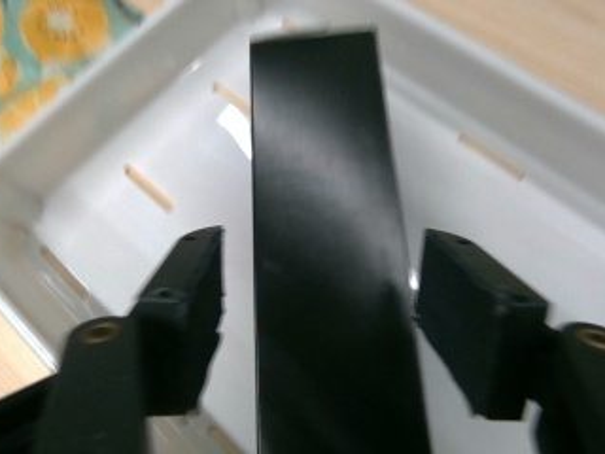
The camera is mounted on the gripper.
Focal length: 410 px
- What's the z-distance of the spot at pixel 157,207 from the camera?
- 20.0 centimeters
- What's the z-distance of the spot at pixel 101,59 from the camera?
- 18.1 centimeters
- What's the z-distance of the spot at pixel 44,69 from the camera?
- 19.4 centimeters
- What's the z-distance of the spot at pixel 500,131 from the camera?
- 20.4 centimeters
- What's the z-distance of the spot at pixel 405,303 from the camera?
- 11.7 centimeters
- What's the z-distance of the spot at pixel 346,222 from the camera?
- 13.7 centimeters
